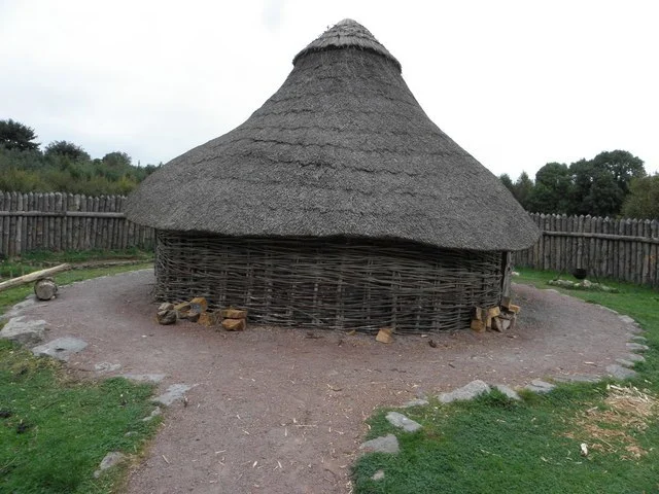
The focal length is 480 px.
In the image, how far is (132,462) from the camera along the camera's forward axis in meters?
3.36

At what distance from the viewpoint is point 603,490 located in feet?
10.9

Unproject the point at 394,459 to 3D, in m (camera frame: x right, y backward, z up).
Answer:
(0.47, -3.47, -1.54)

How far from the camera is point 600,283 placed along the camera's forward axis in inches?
494

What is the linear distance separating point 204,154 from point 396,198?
144 inches

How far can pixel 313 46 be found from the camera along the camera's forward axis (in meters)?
9.21

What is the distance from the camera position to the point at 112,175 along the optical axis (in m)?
23.0

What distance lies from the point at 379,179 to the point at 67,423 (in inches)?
182

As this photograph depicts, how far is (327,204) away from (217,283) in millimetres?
2011

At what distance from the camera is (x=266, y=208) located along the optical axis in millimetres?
6324

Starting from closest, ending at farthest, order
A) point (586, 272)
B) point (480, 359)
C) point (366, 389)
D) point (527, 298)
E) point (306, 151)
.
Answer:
point (366, 389) < point (480, 359) < point (306, 151) < point (527, 298) < point (586, 272)

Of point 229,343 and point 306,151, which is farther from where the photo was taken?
point 306,151

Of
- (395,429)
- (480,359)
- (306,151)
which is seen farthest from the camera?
(306,151)

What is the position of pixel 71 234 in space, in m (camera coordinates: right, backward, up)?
(-7.05, -13.11, 0.35)

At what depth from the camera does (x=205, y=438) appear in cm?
370

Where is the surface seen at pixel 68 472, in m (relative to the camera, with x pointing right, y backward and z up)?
(-1.75, -3.21, -1.51)

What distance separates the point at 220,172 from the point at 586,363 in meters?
5.59

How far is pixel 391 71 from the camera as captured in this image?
30.9ft

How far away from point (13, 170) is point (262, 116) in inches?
490

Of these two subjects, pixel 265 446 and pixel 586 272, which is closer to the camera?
pixel 265 446

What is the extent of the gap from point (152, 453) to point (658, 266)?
12.8 m

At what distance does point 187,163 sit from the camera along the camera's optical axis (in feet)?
27.4

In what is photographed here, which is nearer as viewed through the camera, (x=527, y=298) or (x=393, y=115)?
(x=393, y=115)
